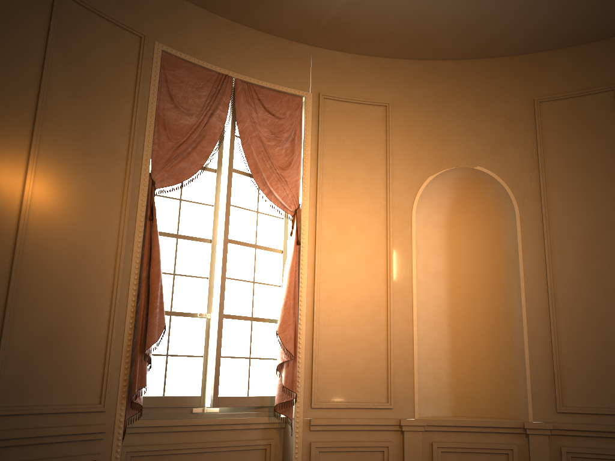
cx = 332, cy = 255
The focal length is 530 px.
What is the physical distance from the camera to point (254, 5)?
14.8 ft

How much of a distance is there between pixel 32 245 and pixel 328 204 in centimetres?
235

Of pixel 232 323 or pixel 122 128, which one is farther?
pixel 232 323

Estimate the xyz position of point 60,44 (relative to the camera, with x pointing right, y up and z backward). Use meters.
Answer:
(-1.83, 1.43, -3.60)

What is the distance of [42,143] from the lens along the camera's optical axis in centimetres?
342

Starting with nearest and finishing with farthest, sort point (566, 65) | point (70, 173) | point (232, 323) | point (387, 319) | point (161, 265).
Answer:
point (70, 173) → point (161, 265) → point (232, 323) → point (387, 319) → point (566, 65)

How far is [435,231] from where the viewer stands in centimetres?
524

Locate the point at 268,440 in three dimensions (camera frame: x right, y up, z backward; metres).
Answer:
(-0.52, -1.52, -4.35)

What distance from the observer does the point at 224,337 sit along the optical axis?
424 cm

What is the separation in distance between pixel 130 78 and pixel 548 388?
4.12 meters

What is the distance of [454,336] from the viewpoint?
5.05 meters

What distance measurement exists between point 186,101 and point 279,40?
1.18 meters

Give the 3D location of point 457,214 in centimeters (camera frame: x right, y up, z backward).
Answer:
(125, 40, -528)

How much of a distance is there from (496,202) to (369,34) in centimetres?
196

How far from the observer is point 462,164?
496cm

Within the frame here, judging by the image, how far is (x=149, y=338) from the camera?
364 centimetres

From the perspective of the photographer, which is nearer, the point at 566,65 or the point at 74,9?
the point at 74,9

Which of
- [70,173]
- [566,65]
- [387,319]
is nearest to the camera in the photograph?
[70,173]

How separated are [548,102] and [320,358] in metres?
3.13

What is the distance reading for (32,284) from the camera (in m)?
3.27

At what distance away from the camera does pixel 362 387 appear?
176 inches

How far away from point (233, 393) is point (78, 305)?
1.38 metres

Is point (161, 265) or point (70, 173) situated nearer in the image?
point (70, 173)
